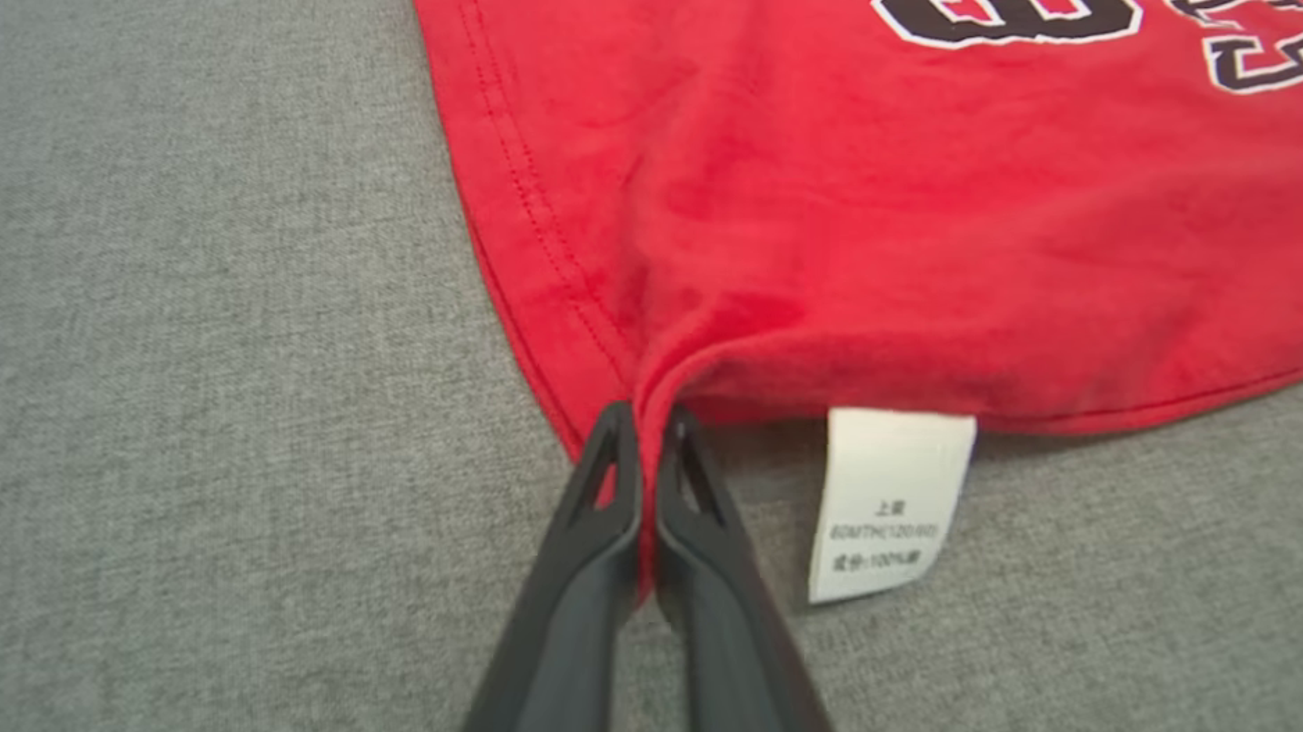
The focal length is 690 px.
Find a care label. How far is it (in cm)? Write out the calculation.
Pixel: (889, 502)
Edges: (881, 591), (904, 413)
Size in the image = sqrt((904 - 881)**2 + (591 - 413)**2) = 179 px
Actual size ~ 3.1 cm
Distance from the camera = focal length * actual size / size in the image = 690 * 3.1 / 179 = 11.9 cm
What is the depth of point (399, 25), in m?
0.197
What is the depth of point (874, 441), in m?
0.119
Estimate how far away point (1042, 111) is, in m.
0.175
